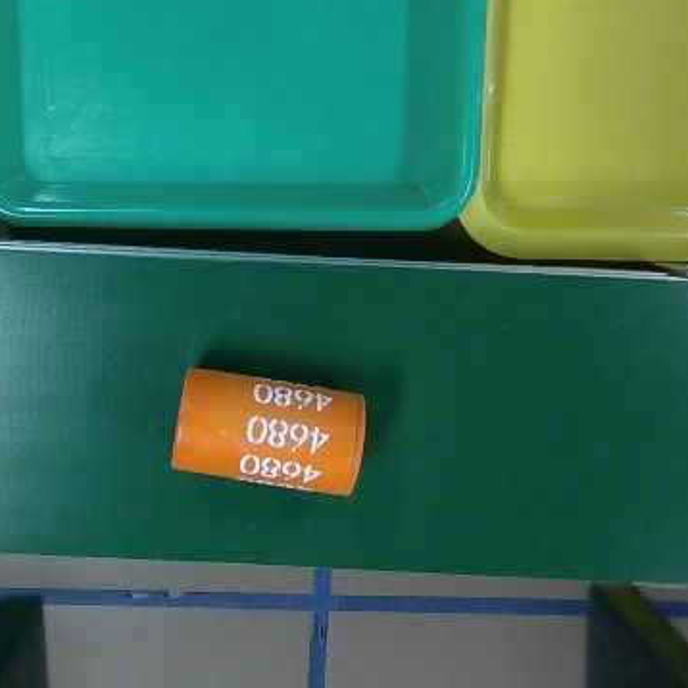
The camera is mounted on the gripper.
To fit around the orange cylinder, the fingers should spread 46 mm.
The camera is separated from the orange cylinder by 388 mm.
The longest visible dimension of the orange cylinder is 81 mm.
